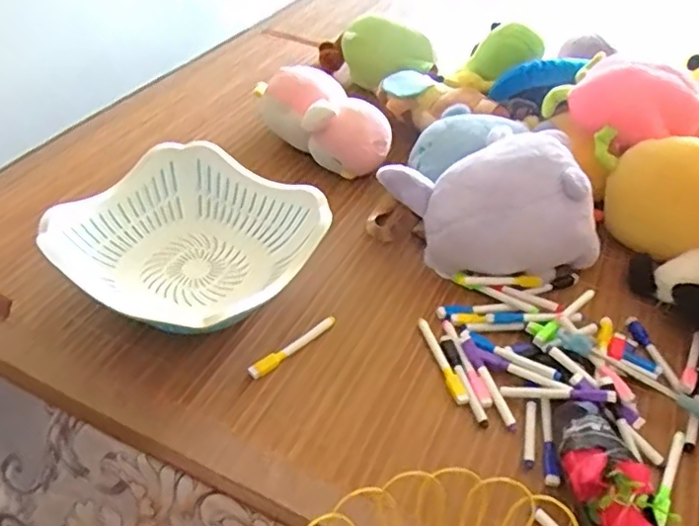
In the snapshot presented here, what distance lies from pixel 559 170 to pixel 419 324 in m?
0.237

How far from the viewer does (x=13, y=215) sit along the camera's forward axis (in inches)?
30.84

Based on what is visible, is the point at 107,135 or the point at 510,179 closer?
the point at 510,179

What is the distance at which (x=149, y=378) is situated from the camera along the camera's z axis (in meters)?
0.625

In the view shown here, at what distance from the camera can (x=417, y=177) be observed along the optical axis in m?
0.746

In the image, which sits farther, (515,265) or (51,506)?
(515,265)

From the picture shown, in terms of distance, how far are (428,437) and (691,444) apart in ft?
0.848

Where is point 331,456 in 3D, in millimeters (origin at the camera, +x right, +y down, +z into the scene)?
(-17, 180, 564)

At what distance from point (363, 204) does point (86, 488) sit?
49.2 centimetres

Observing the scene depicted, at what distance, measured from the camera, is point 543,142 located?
0.713 metres

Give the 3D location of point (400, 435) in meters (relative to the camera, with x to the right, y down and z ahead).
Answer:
(0.049, 0.166, 0.584)

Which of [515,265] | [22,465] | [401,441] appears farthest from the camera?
[515,265]

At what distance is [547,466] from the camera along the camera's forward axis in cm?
56.5

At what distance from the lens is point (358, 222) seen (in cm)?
83.2

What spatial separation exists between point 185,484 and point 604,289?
547mm

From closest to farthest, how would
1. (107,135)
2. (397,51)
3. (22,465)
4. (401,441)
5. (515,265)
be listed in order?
1. (401,441)
2. (22,465)
3. (515,265)
4. (107,135)
5. (397,51)

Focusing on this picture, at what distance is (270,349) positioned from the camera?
649 millimetres

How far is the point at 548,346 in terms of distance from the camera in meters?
0.640

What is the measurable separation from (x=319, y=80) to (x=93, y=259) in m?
0.430

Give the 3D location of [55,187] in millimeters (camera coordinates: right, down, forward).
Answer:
(-407, -105, 839)

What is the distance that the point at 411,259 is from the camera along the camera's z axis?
781 millimetres

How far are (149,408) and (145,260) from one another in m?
0.199

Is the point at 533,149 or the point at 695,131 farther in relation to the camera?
the point at 695,131
